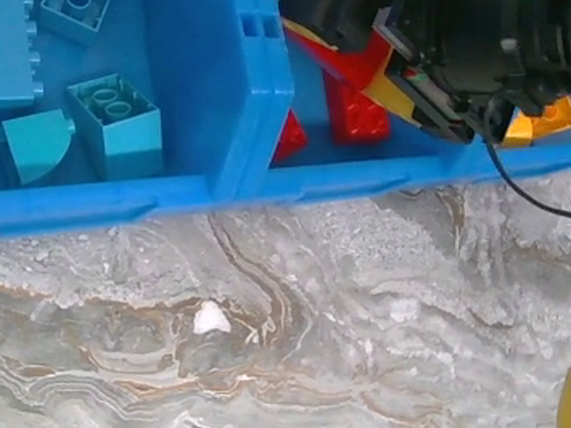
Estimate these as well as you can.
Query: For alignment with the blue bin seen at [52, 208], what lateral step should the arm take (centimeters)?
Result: For the blue bin seen at [52, 208]: 8.6 cm left.
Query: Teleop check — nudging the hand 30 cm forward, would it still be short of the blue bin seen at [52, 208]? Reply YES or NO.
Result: NO
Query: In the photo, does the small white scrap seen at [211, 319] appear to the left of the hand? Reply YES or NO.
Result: YES
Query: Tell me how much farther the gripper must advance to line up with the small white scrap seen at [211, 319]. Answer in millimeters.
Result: 206 mm more.
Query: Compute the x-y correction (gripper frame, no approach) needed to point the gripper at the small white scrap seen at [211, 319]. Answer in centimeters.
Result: The sideways and vertical offset from the gripper's axis to the small white scrap seen at [211, 319] is 2.2 cm left and 15.7 cm down.
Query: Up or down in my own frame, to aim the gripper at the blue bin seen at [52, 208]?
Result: In the tool frame, the vertical direction toward the blue bin seen at [52, 208] is down.
